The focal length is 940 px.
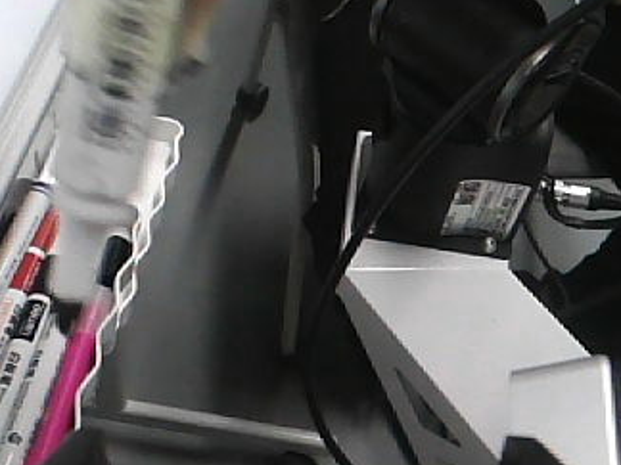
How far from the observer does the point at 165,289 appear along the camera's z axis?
1374 mm

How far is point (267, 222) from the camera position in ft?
4.915

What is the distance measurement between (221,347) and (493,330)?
832 millimetres

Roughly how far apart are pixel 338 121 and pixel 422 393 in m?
0.488

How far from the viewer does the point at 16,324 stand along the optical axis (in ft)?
1.744

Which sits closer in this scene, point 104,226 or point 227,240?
point 104,226

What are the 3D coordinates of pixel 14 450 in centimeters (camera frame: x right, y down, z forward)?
(-15.2, 11.2, 48.6)

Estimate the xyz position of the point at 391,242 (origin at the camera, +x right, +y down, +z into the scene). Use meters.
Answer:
(0.048, 0.006, 0.552)

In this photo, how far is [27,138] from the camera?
17.14 inches

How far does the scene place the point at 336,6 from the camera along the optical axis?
3.455 ft

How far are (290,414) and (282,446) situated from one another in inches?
2.69

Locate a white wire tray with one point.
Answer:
(156,194)

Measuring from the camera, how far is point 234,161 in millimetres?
1559

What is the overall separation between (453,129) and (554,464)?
0.387 meters

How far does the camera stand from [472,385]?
20.87 inches

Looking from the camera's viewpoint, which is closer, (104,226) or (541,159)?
(104,226)

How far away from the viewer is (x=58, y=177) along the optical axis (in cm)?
14.9

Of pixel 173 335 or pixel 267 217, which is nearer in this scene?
pixel 173 335
